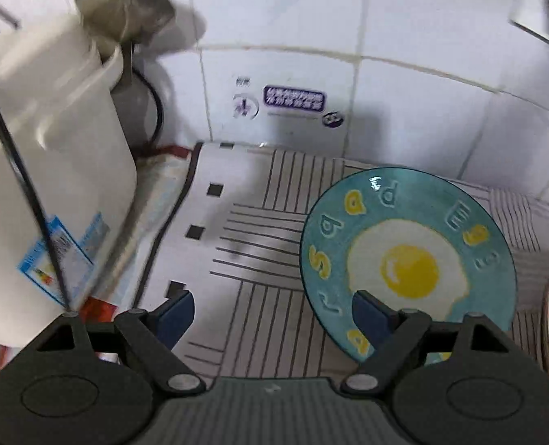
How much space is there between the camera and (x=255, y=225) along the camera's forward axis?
9.81 inches

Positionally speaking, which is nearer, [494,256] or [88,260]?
[88,260]

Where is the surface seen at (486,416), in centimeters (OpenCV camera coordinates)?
(4.3, 3.9, 4.1)

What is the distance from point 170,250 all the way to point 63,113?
0.131 metres

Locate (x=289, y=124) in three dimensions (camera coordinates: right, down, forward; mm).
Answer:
(15, -98, 298)

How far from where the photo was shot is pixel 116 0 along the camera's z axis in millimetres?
155

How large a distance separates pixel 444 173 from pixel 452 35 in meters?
0.158

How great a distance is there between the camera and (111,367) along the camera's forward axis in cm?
6.0

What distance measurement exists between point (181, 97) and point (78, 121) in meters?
0.146

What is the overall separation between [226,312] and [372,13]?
25.9cm

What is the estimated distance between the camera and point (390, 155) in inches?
11.98

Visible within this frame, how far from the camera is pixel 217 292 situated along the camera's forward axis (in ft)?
0.689

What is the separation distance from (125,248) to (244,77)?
0.187m

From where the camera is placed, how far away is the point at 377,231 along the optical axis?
25.0 cm

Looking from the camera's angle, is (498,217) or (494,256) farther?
(498,217)

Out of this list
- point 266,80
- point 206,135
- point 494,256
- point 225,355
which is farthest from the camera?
point 206,135

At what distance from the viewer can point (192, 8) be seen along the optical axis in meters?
0.217

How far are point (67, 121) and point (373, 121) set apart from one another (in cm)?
26.0

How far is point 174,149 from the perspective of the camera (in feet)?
1.020

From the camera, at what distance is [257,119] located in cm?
29.9

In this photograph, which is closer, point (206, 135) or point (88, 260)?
point (88, 260)

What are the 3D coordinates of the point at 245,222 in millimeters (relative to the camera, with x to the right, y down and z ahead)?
(-23, 0, 251)

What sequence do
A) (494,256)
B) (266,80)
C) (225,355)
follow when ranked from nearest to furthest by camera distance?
(225,355) < (494,256) < (266,80)
